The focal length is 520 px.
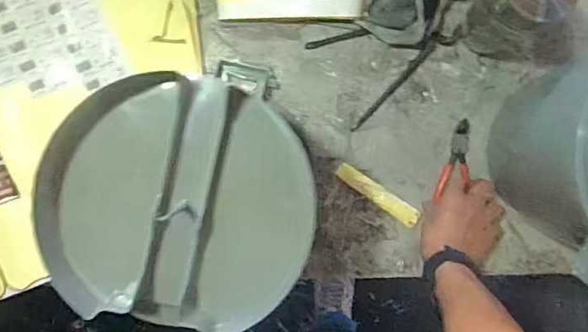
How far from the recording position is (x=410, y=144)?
66.2cm

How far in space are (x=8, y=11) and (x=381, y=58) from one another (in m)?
0.453

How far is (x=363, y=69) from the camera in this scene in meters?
0.648

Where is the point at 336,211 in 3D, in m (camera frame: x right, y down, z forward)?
(0.054, 0.059, 0.661)

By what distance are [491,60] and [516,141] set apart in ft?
0.354

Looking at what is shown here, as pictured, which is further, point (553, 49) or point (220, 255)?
point (553, 49)

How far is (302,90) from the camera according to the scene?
655mm

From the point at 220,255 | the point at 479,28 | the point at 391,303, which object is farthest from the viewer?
the point at 391,303

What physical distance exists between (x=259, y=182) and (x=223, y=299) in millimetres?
99

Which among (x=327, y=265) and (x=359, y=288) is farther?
(x=359, y=288)

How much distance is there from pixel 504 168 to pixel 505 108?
0.075 m

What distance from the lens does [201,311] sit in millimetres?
425

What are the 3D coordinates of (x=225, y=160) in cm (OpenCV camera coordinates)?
(-5.6, -0.4, 42.9)

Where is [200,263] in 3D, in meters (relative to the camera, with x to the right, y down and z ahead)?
(-0.077, 0.080, 0.432)

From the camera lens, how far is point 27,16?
2.110ft

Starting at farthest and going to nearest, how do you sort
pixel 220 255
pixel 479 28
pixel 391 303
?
pixel 391 303 → pixel 479 28 → pixel 220 255

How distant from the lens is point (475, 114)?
2.141 ft

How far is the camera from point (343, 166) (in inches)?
25.51

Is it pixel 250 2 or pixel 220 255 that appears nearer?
pixel 220 255

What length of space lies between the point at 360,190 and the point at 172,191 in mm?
287

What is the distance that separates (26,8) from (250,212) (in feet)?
1.406

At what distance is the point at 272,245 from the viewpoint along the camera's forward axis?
0.409 m

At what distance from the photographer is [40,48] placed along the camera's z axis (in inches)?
25.57
